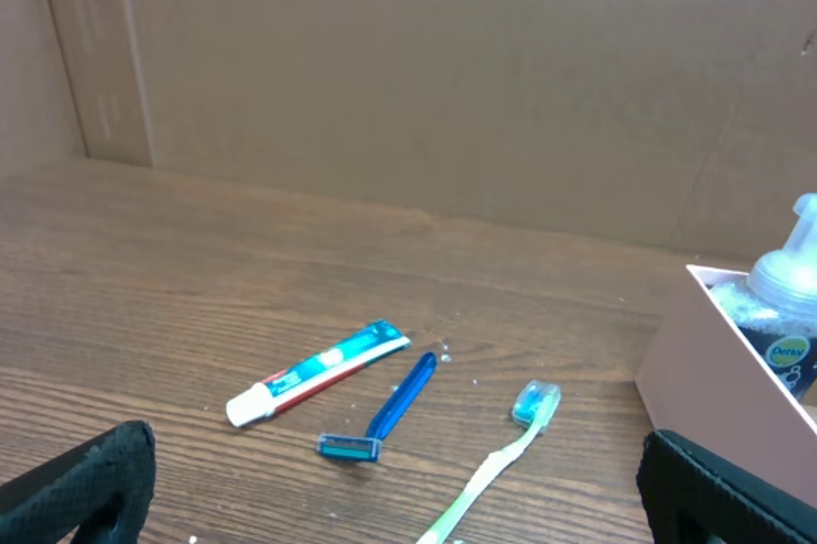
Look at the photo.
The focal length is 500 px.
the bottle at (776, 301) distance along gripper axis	7.0 in
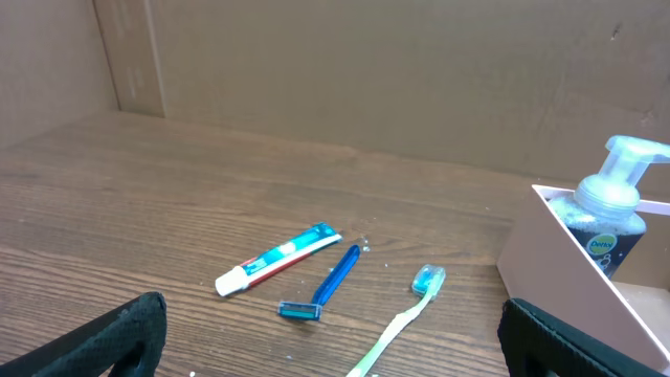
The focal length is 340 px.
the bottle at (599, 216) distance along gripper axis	6.9 in
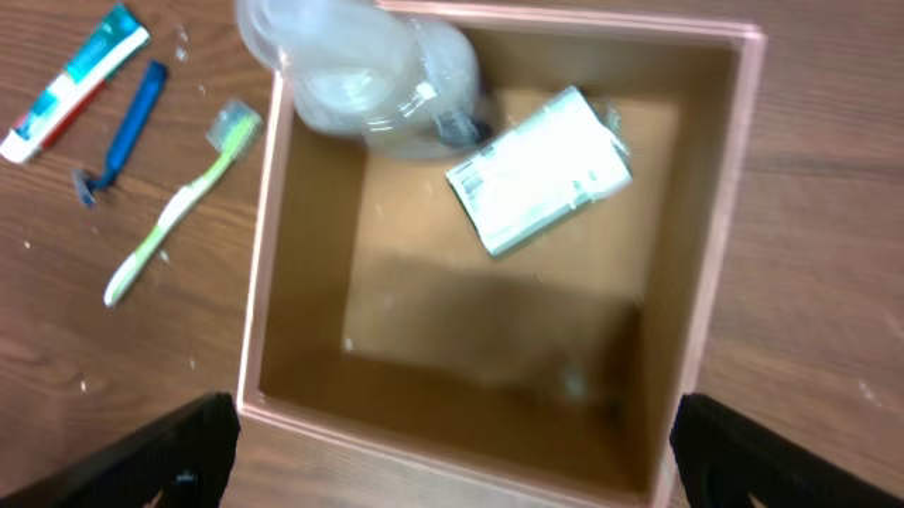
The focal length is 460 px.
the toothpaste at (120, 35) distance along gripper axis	11.4 in
